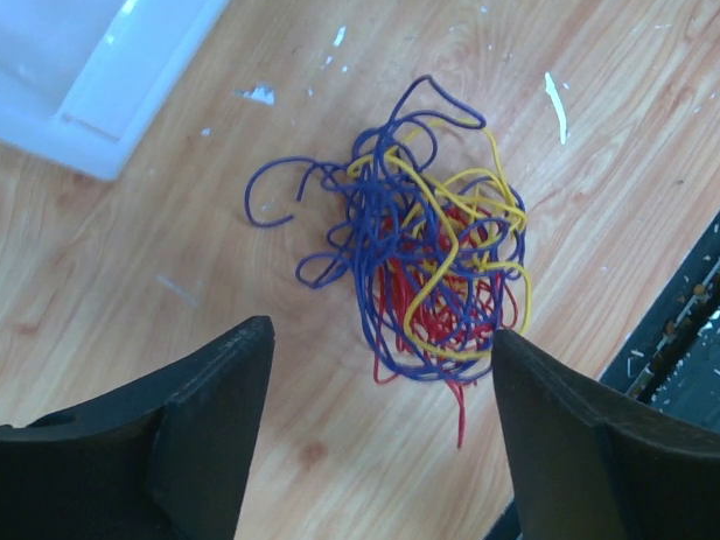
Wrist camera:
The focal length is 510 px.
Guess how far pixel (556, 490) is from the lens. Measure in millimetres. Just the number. 89
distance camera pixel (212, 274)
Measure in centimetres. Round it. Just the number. 23
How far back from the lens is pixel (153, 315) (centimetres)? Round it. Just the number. 23
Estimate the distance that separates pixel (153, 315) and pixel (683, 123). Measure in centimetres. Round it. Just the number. 27
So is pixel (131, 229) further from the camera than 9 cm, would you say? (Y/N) Y.
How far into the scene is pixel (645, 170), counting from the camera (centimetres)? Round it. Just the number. 25
